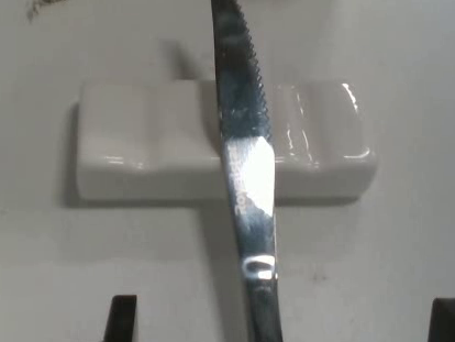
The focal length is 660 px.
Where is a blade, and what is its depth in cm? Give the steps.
Location: (244, 123)
Endpoints: (228, 196), (272, 192)
Span in the image = sqrt((272 - 228)^2 + (196 - 192)^2) = 44 px
True span: about 1.4 cm
Depth = focal length * true span / span in the image = 660 * 1.4 / 44 = 21.0 cm
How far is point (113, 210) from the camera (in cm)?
22.9
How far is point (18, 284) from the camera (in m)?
0.215
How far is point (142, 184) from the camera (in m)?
0.222
